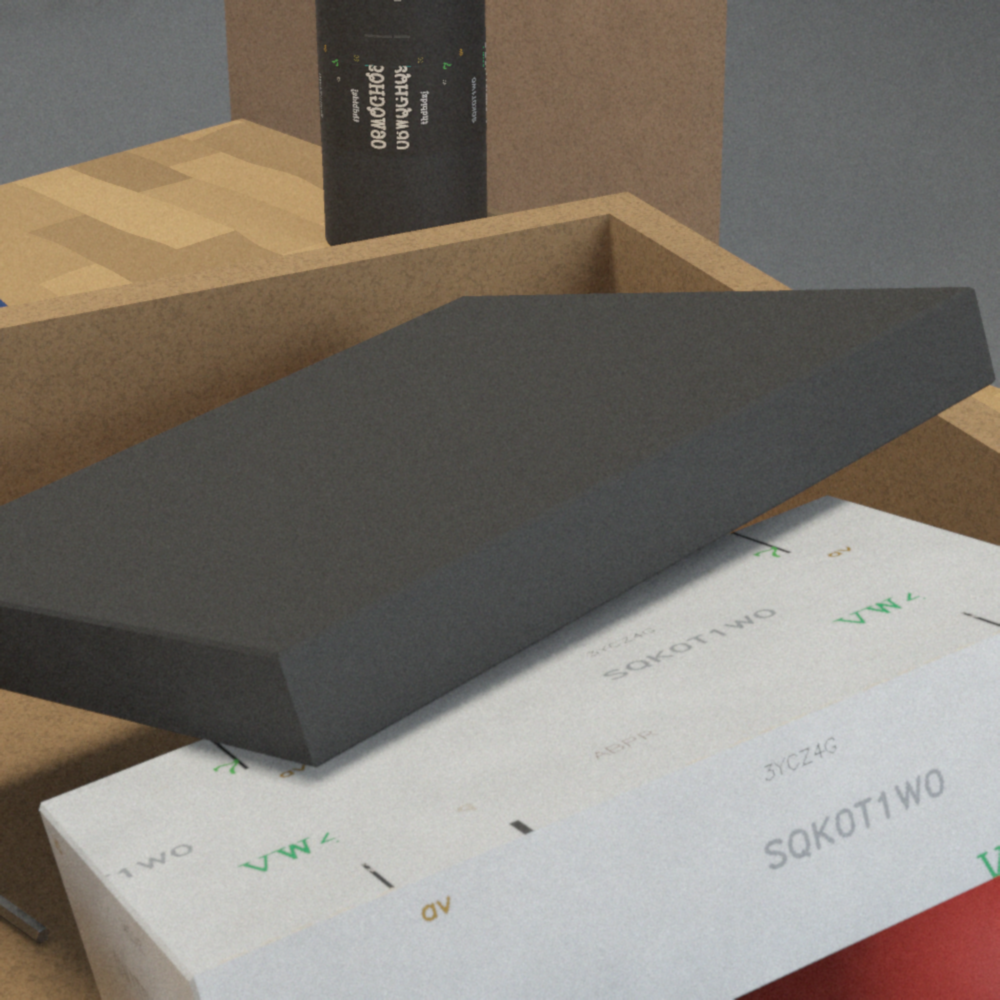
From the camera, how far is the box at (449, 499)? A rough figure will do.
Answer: ~48 cm
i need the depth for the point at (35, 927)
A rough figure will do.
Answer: ~53 cm
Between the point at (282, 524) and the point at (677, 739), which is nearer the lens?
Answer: the point at (677, 739)
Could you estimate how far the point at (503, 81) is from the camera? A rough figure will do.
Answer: ~209 cm
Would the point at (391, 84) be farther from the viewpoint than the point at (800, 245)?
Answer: no
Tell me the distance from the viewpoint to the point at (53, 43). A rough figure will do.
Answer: ~410 cm
